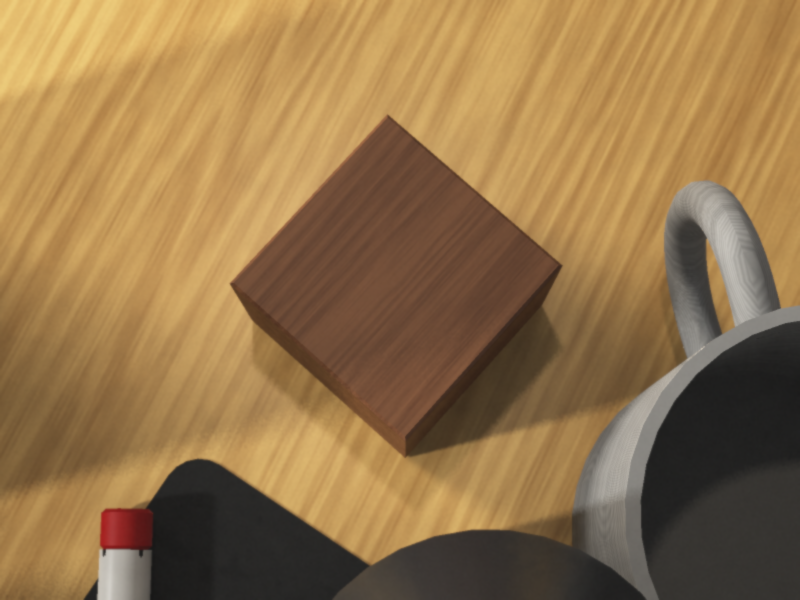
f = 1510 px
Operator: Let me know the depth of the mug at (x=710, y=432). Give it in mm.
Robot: 383mm
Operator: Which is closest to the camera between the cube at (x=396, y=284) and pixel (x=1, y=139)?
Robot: the cube at (x=396, y=284)
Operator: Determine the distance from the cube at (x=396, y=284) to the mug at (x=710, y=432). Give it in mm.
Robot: 98mm
